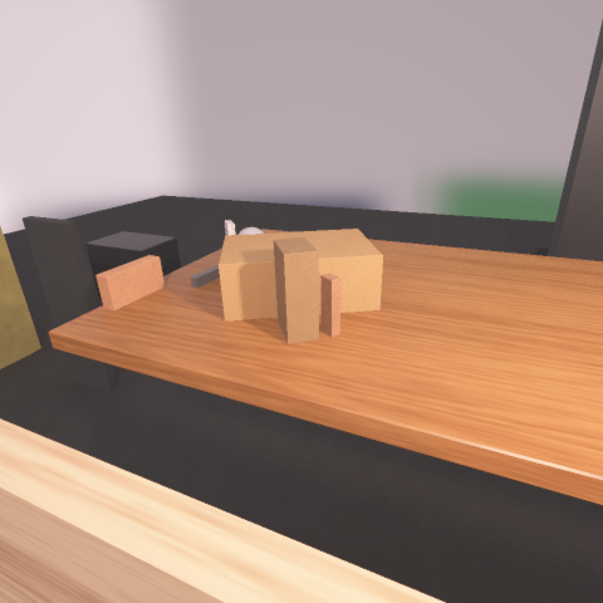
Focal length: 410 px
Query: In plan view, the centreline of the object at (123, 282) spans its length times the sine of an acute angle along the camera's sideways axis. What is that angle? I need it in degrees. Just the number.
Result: 28
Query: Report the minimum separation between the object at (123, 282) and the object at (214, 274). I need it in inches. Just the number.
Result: 2
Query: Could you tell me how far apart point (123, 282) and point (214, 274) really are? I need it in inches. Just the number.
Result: 6
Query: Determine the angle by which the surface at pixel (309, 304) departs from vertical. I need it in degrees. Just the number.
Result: 0
